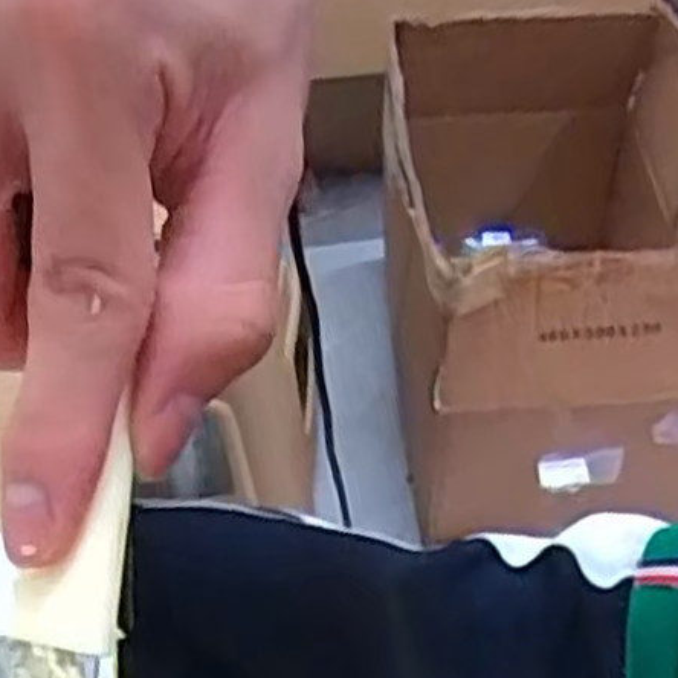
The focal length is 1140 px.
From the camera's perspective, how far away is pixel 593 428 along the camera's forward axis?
105.6 cm

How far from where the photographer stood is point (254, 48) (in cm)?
19.8

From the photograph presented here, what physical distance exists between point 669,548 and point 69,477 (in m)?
0.381

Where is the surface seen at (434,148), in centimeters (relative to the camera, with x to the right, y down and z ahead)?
(10.6, -21.2, 126.7)

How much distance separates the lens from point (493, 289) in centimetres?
95.9

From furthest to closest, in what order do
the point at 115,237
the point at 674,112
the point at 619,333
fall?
the point at 674,112, the point at 619,333, the point at 115,237

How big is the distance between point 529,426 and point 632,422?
96 millimetres

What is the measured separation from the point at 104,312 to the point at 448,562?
0.397 meters

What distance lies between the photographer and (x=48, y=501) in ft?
0.607

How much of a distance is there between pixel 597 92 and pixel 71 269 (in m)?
1.177

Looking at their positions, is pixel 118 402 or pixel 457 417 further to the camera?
pixel 457 417

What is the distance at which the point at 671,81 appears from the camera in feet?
3.999

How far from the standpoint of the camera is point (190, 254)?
195 millimetres

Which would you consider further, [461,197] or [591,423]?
[461,197]

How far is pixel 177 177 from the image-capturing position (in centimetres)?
19.8

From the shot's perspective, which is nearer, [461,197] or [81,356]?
[81,356]

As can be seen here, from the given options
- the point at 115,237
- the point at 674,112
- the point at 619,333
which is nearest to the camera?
the point at 115,237

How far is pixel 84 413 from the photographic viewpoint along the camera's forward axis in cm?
18.4

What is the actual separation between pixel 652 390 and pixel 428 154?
0.395m

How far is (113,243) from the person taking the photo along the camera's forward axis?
0.593 ft

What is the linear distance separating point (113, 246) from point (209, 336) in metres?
0.023

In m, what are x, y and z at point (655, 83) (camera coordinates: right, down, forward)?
(0.343, -0.277, 1.230)

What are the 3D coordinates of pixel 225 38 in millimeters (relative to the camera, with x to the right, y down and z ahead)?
(-19, -51, 192)
